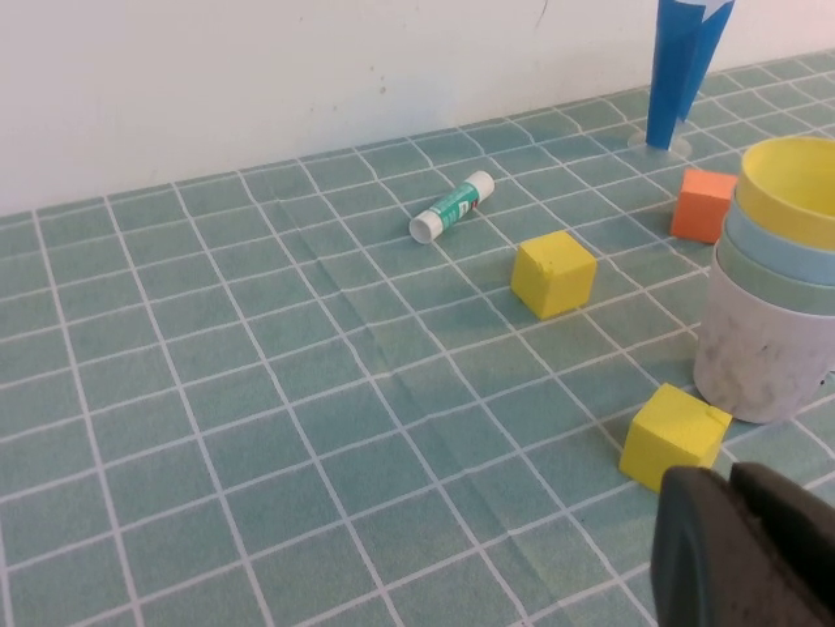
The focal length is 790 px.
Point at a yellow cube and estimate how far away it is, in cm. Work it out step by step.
Position in the image: (673, 435)
Edges: (648, 487), (696, 397)
Apparent size = √((696 − 648)² + (487 − 397)²) = 102 px
True size ≈ 4.9 cm
Distance = focal length × true size / apparent size = 790 × 4.9 / 102 = 38.0 cm
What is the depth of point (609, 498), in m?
0.379
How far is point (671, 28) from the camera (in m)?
0.581
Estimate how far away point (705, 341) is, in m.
0.412
